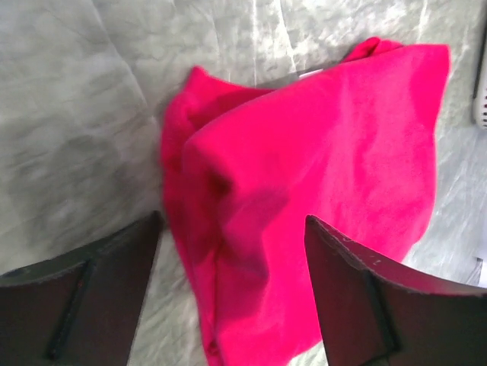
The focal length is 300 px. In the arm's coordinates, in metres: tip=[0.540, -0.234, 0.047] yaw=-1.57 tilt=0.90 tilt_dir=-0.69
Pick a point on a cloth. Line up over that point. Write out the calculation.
Cloth: pixel (335, 146)
Going straight down, the gripper lands at: (203, 207)
Offset right in the image ≈ 0.083 m
Offset up in the image ≈ 0.032 m
Image right, in the arm's axes = (cos(yaw), sin(yaw)) = (cos(-1.57), sin(-1.57)) = (0.001, -1.000)
Image up, in the arm's axes = (-sin(yaw), cos(yaw)) = (1.000, 0.001)
Move = offset right * image right + offset up * image up = 0.083 * (0.001, -1.000) + 0.032 * (1.000, 0.001) = (0.032, -0.083) m
Target = tip + move = (0.540, -0.234) + (0.032, -0.083) = (0.572, -0.317) m
Length of the move = sqrt(0.032^2 + (-0.083)^2) = 0.089 m
Lined up before the move (within 0.02 m)? 0.089 >= 0.02, so no
